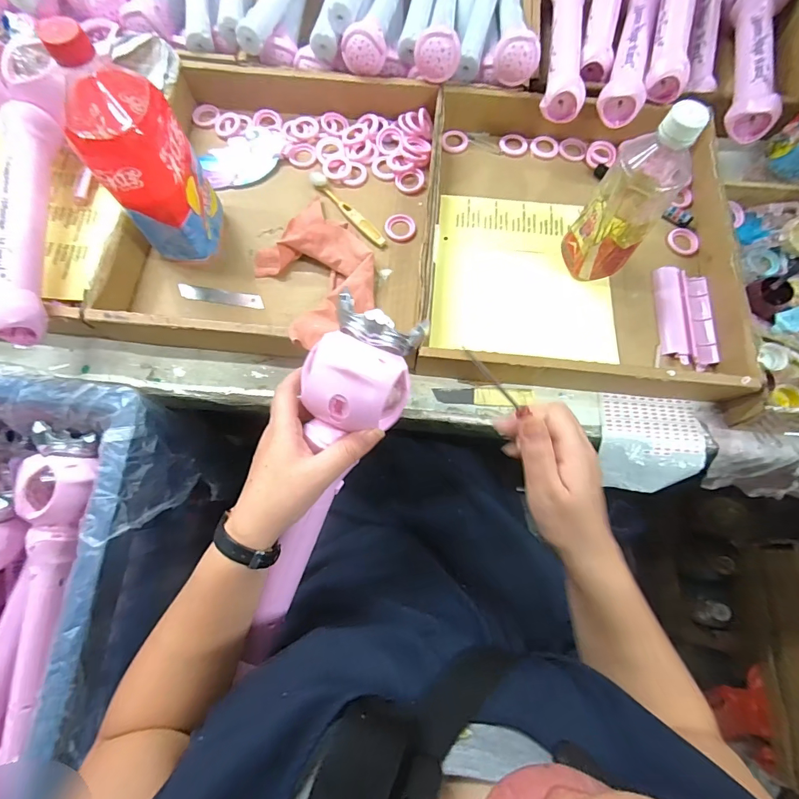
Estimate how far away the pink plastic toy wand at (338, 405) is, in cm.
33.7
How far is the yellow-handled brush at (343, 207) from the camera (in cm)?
52.2
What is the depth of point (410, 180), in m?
0.535
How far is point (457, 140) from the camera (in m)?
0.562
